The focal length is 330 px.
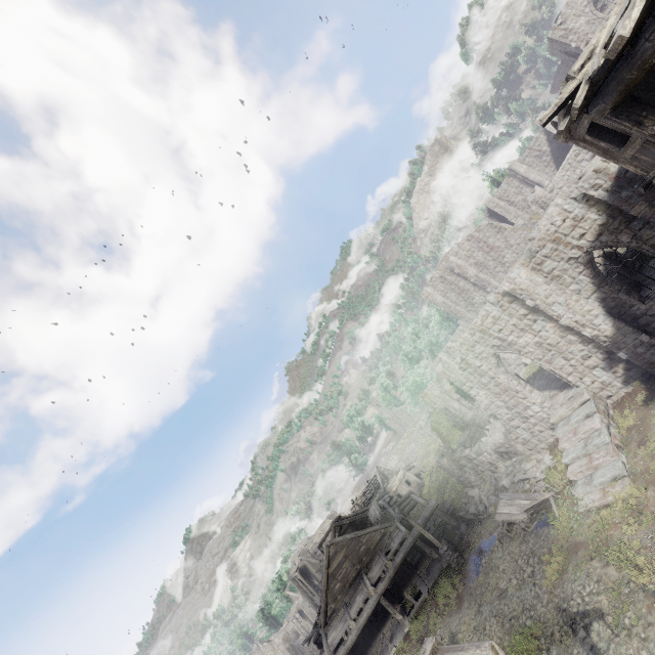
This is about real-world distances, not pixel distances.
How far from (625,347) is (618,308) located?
69.6 inches

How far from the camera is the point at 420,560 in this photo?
24.7 m

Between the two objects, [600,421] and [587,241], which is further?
[600,421]

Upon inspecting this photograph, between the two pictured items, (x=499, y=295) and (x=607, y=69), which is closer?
(x=607, y=69)

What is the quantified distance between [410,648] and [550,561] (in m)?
11.1

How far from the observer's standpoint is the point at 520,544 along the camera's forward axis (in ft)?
52.2

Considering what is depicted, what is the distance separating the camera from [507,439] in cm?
1981

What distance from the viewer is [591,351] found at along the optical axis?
51.0ft

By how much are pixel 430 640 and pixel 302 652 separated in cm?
5816

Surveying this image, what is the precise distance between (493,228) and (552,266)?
833 inches

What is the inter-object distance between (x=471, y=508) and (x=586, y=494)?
9331 mm

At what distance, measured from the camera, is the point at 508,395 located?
62.2 feet

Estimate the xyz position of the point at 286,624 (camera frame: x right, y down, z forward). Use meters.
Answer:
(-9.86, 70.70, 77.88)

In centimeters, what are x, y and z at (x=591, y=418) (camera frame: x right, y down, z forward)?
(1236, 425, 1536)

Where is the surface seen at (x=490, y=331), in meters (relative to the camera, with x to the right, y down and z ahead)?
(8.93, 0.20, 17.91)

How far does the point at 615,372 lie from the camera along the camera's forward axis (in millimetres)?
15328

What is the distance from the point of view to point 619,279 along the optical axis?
17859mm

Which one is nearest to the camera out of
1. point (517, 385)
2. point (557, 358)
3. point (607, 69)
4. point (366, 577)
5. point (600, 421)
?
point (607, 69)

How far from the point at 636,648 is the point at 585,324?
36.7 feet

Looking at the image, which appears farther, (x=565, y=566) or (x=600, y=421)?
(x=600, y=421)

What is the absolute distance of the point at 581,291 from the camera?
14.7 m

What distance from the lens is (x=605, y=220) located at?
13164mm

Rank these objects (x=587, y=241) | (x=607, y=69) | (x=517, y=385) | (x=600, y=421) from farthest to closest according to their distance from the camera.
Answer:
(x=517, y=385), (x=600, y=421), (x=587, y=241), (x=607, y=69)
